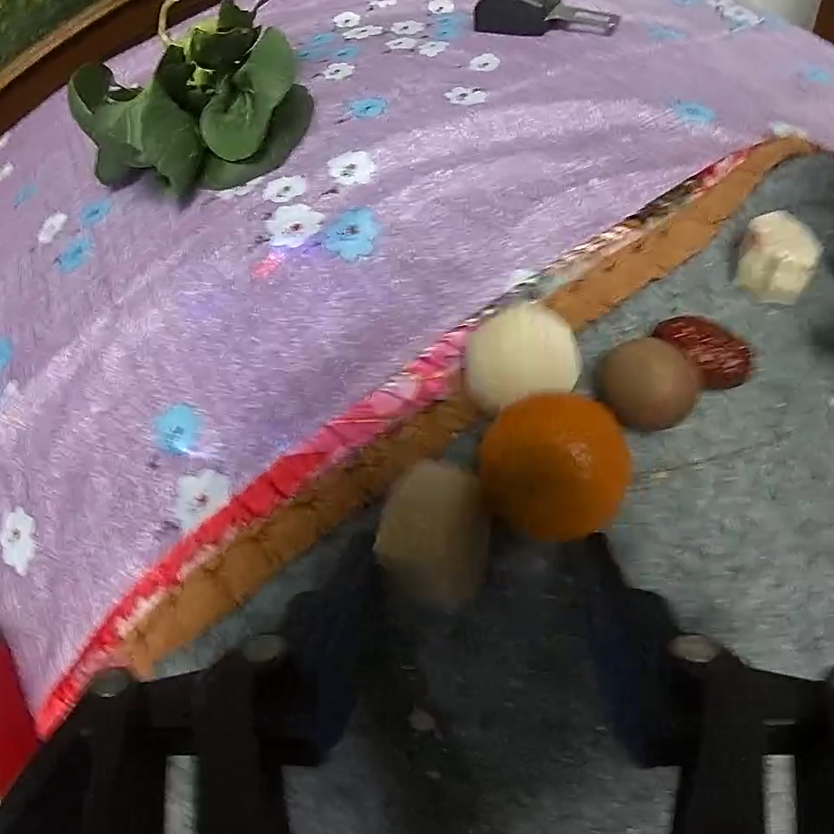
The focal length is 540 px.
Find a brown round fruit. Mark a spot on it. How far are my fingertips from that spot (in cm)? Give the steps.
Where the fingertips would meet: at (479, 546), depth ≈ 13.1 cm
Brown round fruit: at (649, 380), depth ≈ 12.4 cm
Ahead = object depth - fingertip depth = 12.4 - 13.1 = -0.7 cm
Right of the fingertips ≈ 4.0 cm
Down from the fingertips ≈ -4.1 cm
Straight-line distance = √(ahead² + right² + down²) = √((-0.7)² + 4.0² + (-4.1)²) = 5.8 cm
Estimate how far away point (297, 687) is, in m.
0.072
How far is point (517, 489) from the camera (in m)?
0.110
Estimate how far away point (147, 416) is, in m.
0.157
